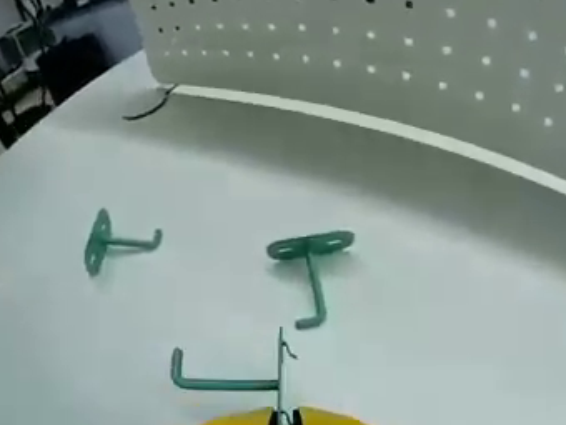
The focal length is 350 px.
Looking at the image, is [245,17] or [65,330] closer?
[65,330]

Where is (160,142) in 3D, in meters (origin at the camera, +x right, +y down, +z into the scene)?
(-0.106, -0.062, 0.290)

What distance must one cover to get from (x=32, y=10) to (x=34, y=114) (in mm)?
2951

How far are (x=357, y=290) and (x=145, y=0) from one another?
31.9 cm

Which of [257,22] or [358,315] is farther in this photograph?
[257,22]

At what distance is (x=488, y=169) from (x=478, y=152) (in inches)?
0.70

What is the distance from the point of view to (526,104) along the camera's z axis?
180 mm

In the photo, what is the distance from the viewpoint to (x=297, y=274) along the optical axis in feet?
0.595

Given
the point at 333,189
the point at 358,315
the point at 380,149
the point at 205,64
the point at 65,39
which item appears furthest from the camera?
the point at 65,39

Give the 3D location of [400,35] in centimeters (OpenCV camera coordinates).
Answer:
(7.5, -11.7, 20.0)

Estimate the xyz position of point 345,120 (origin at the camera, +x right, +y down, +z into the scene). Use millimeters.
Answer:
(49, -74, 273)

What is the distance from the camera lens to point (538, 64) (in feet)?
0.517

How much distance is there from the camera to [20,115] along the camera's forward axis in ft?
8.038

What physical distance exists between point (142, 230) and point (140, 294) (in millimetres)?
50

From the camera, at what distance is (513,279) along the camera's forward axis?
0.159 metres

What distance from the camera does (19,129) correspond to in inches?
91.65

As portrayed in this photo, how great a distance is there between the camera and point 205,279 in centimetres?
18.6

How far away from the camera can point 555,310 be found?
0.141 m

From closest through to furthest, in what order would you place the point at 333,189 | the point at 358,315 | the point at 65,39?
the point at 358,315 → the point at 333,189 → the point at 65,39

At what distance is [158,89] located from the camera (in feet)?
1.226

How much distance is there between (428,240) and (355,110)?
0.413 ft

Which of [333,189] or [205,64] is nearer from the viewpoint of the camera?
[333,189]

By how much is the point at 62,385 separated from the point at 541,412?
0.243 meters
